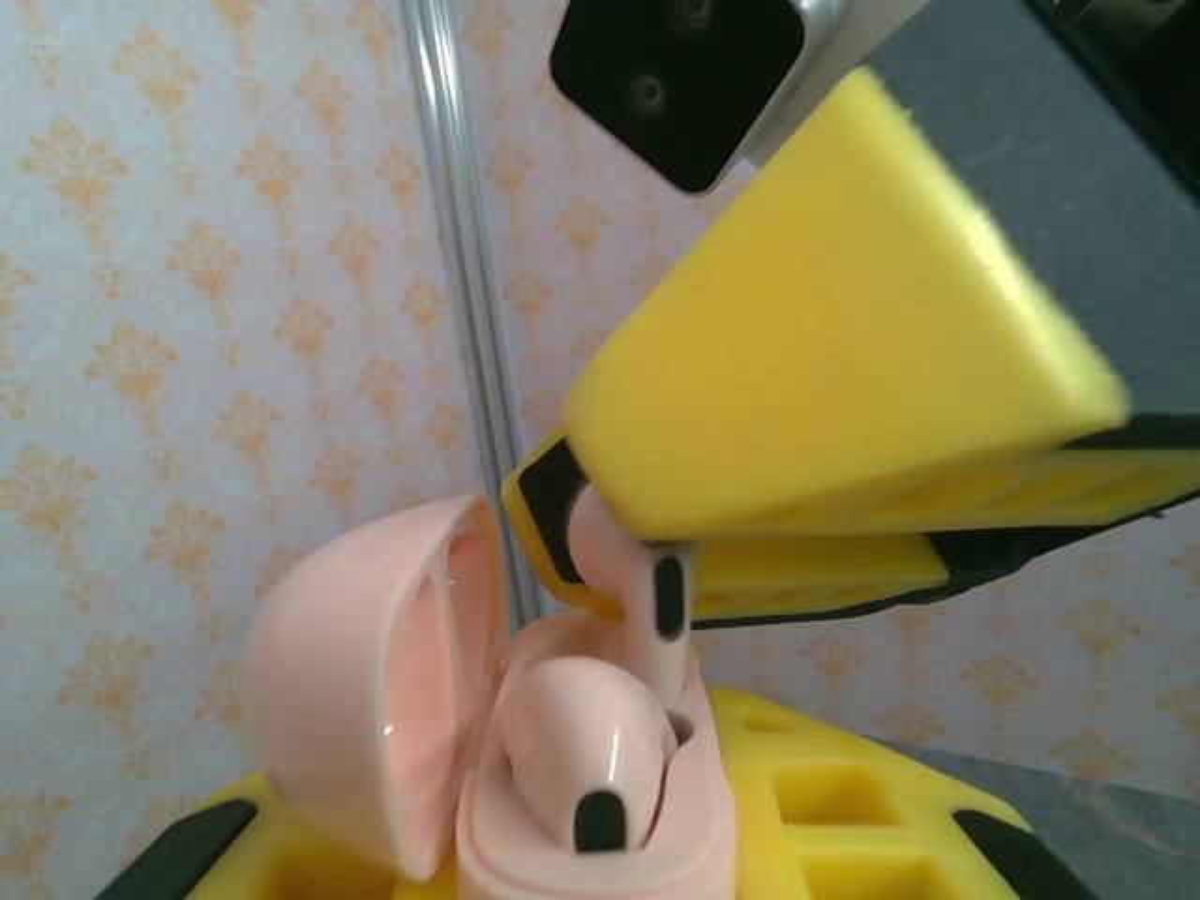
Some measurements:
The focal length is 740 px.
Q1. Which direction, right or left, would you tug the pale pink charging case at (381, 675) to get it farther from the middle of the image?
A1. left

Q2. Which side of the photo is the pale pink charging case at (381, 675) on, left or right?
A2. left

